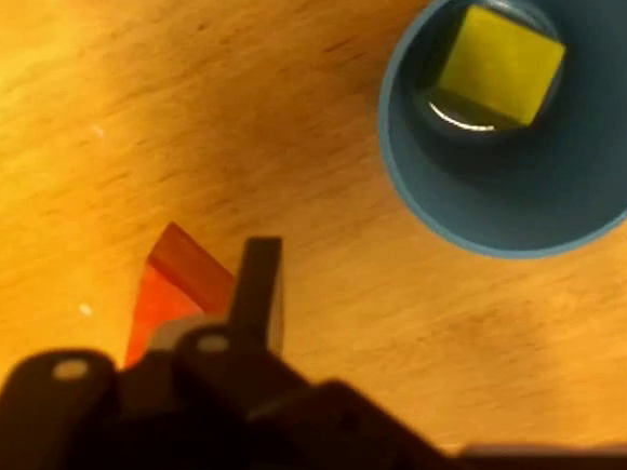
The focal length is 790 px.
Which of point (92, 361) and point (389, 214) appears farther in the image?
point (389, 214)

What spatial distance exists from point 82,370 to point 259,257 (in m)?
0.046

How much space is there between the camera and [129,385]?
0.115 metres

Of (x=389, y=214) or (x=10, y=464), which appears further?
(x=389, y=214)

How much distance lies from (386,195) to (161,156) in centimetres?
8.2

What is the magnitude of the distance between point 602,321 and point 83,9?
219 mm

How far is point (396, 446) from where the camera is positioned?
0.088 m

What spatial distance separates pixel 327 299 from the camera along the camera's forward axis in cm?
30.0

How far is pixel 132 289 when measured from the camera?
30.1cm

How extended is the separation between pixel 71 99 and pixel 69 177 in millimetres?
28

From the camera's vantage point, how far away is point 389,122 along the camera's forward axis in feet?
0.670

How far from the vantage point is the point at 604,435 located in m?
0.316

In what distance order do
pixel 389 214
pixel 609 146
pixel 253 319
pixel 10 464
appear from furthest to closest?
pixel 389 214, pixel 609 146, pixel 253 319, pixel 10 464

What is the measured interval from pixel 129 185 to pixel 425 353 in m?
0.128

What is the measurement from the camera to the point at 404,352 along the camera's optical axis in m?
0.307

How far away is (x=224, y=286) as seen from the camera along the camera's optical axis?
28.5 centimetres

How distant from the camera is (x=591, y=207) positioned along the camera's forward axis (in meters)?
0.210

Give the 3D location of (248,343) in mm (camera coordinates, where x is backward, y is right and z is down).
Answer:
(-118, -10, 16)

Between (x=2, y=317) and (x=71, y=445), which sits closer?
(x=71, y=445)

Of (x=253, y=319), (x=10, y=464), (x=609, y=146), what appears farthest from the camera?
(x=609, y=146)

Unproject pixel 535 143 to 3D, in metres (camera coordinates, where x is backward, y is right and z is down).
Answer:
(-0.261, 0.074, -0.031)

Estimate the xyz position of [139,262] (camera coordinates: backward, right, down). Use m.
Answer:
(-0.298, -0.064, 0.010)

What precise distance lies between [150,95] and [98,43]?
24mm
